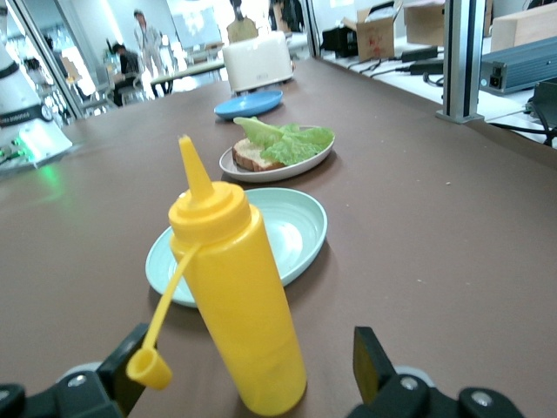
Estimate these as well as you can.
the lettuce leaf at pixel <289, 144> along-axis offset from the fingertips - 0.383 m
the bottle horizontal offset from tool tip - left by 0.012 m
left-right and up-down from the gripper axis to the lettuce leaf at pixel <289, 144> - right by 0.028 m / up by 0.121 m
offset from gripper axis to the mint green plate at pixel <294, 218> - right by 0.029 m / up by 0.024 m
the mint green plate approach-axis distance ahead of gripper - 0.237 m
